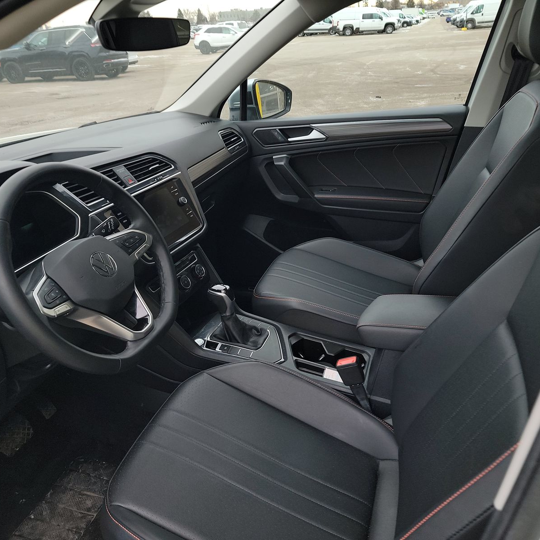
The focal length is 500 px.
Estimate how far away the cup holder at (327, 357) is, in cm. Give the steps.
Endpoints: (290, 347), (364, 369)
Physical size ≈ 18.4 cm
Size in the image = √((364 - 290)² + (369 - 347)²) = 77 px
Distance from the camera = focal length × physical size / size in the image = 500 × 18.4 / 77 = 119.5 cm
